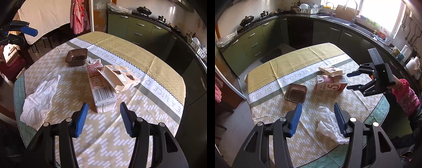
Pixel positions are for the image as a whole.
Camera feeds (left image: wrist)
Question: How far is the box at (120, 78) away from the spot at pixel (154, 90)? [metres]
Answer: roughly 0.132 m

Question: I want to know how far the box at (120, 78) is from the camera. [metres]
Answer: Looks like 0.131 m.

Question: what is distance of the spot at pixel (154, 90) to the camera
[metres]
Answer: I'd say 0.191 m.

